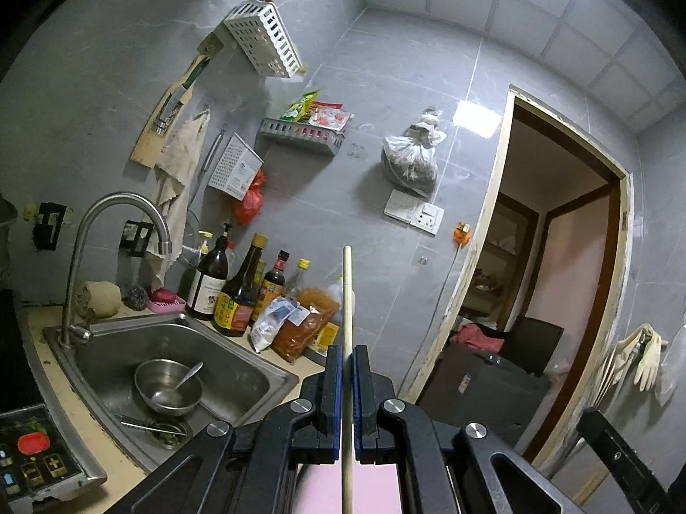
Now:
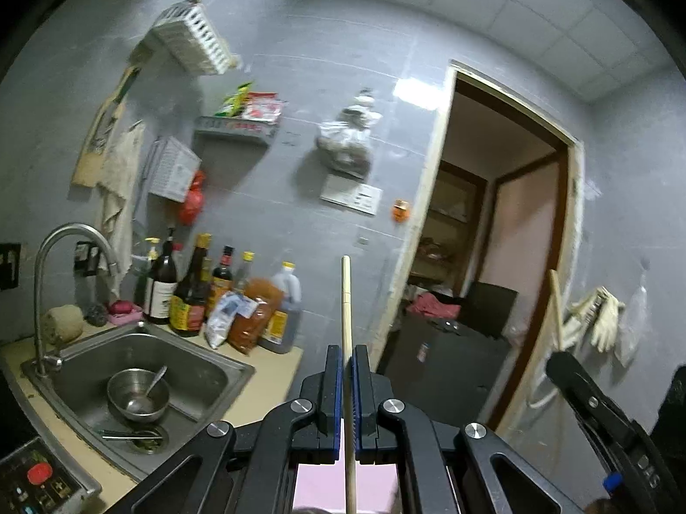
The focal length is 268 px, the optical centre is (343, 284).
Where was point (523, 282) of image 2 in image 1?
[569, 319]
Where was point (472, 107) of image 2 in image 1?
[529, 134]
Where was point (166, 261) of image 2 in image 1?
[217, 257]
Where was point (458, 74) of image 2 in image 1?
[516, 100]
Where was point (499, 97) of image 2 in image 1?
[555, 125]
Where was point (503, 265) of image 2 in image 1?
[550, 300]
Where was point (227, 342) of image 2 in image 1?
[271, 347]
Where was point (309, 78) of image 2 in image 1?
[375, 93]
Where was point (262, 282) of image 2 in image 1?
[316, 292]
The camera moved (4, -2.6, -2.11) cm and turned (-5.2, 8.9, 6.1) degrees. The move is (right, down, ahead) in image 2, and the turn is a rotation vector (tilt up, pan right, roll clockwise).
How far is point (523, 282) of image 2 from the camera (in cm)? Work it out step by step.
Same point in image 1: (569, 319)
Lens distortion: too large to triangulate
Depth ≈ 129.7 cm
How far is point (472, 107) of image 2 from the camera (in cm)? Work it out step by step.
Same point in image 1: (529, 134)
Lens distortion: too large to triangulate
Depth ≈ 141.4 cm
